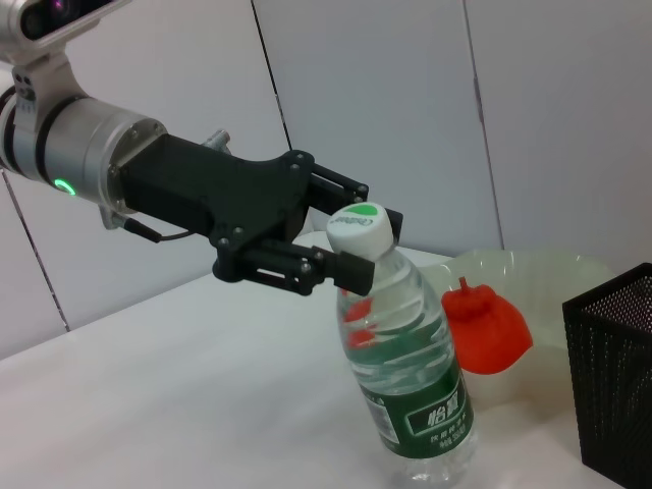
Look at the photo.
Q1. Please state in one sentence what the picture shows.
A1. The picture shows a robotic gripper at the top of a plastic bottle on a white surface, with a pale container holding a red object and a black mesh container nearby.

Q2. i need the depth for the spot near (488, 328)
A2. 18.7 inches or so.

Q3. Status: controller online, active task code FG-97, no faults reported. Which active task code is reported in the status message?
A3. The active task code is FG-97.

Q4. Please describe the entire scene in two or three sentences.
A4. A robotic arm with a black gripper is positioned at the cap of a clear plastic bottle with a green label, which is on a white surface. Behind the bottle is a pale bowl-like container with a red object, and a black mesh container stands at the right edge. The background consists of plain, light-coloured panels.

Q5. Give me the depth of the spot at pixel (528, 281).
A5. Approximately 22.9 inches.

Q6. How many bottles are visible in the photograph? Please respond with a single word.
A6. One

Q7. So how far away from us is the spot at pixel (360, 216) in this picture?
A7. Maybe 14.2 inches.

